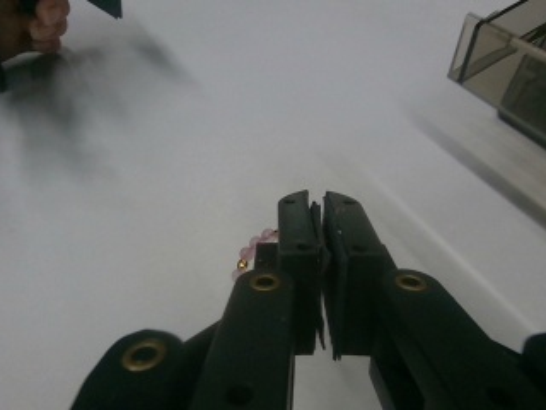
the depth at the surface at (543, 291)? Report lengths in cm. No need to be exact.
17 centimeters.
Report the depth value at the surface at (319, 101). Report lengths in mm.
264 millimeters.
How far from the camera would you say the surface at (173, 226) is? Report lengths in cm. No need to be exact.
21 centimeters.
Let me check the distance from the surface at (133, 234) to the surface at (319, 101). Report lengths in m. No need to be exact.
0.15 meters.
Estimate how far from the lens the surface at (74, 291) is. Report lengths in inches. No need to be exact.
8 inches.
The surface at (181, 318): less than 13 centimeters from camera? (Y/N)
N.
